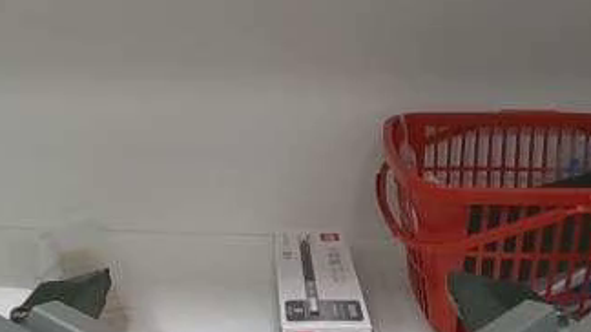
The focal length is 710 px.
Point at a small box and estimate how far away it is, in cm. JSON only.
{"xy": [320, 296], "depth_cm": 48.9}
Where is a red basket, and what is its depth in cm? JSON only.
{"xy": [433, 205], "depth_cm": 43.9}
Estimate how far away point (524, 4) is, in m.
0.568
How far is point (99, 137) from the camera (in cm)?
62.8
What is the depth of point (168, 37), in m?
0.599
